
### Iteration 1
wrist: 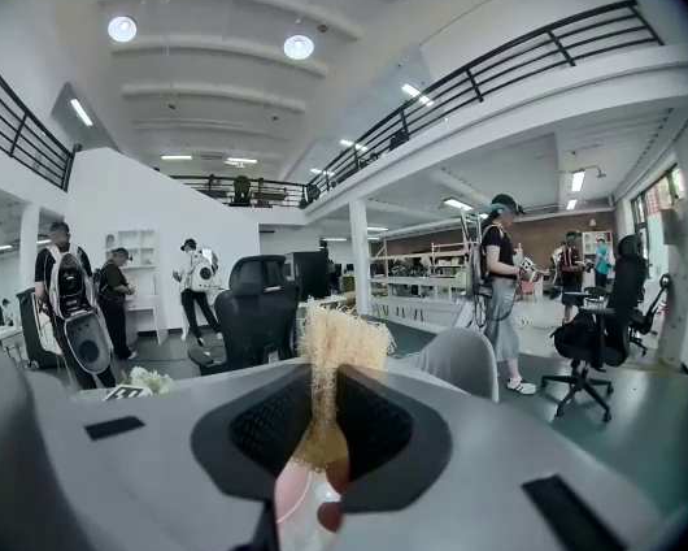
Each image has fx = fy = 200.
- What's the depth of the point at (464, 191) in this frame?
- ~3.7m
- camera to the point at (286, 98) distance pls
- ~4.2m
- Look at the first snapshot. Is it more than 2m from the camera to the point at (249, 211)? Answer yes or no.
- Yes

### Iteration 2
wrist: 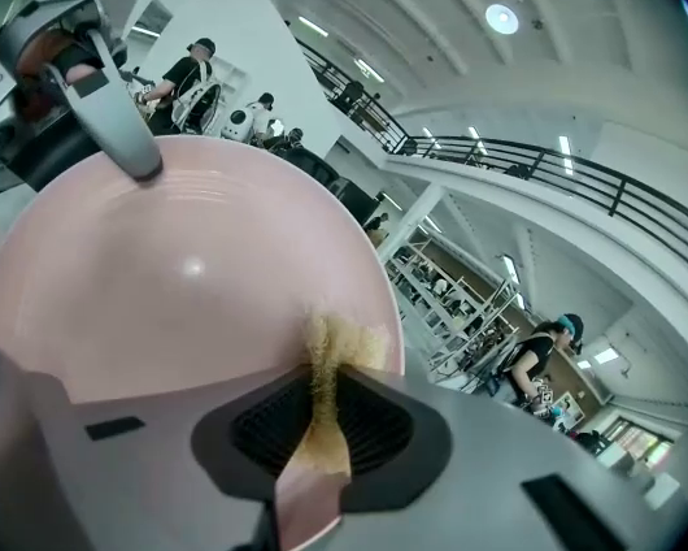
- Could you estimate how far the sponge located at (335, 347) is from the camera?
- ~0.1m
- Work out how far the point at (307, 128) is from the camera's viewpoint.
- ~2.9m
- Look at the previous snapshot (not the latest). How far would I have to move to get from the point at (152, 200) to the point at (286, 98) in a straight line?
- ~4.6m
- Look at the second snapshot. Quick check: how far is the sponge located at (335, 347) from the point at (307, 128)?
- ~3.9m
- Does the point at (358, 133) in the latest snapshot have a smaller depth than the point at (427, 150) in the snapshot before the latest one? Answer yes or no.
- No
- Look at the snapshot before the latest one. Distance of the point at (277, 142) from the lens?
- ~5.8m
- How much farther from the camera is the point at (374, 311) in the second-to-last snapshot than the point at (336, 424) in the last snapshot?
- 4.1m
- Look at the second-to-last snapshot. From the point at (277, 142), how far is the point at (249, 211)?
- ~3.3m
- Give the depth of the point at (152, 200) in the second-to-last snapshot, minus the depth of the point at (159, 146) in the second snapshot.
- 2.2m
